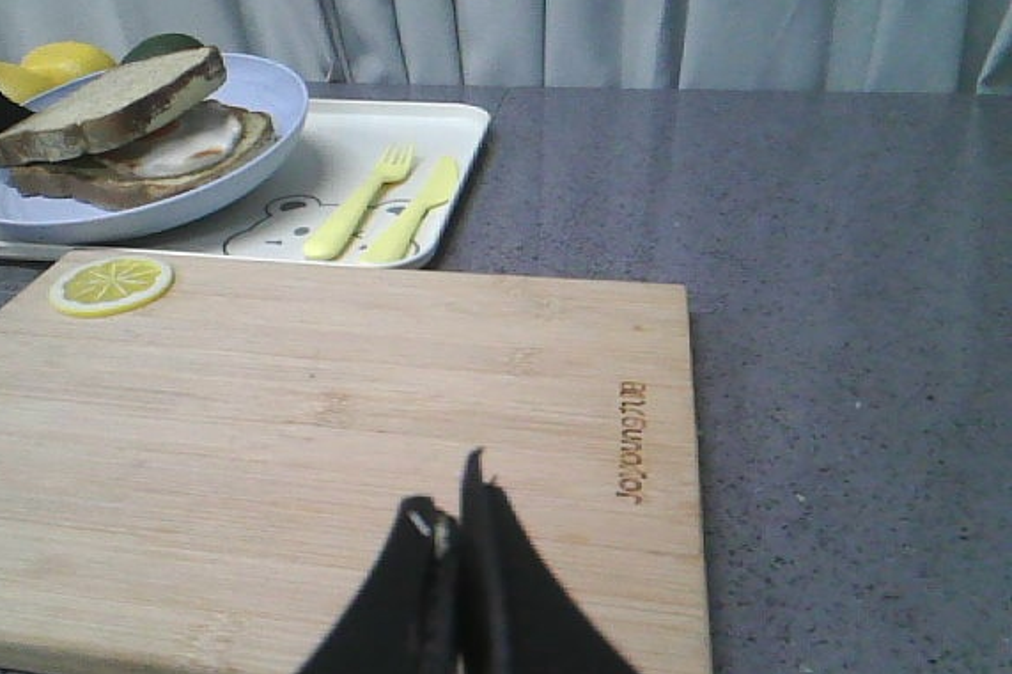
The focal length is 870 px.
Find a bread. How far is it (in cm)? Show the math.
Pixel: (132, 100)
Opposite edges: (0, 166), (220, 56)
Size in the image = sqrt((220 - 0)^2 + (166 - 56)^2) = 246 px
Physical size: about 15.1 cm
Depth = focal length * physical size / size in the image = 870 * 15.1 / 246 = 53.4 cm
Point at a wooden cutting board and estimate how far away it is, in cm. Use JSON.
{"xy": [144, 499], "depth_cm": 31.3}
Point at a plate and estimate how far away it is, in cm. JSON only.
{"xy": [261, 84], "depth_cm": 61.2}
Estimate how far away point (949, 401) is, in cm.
36.8
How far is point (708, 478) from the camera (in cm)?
33.4
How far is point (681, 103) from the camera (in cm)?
69.8
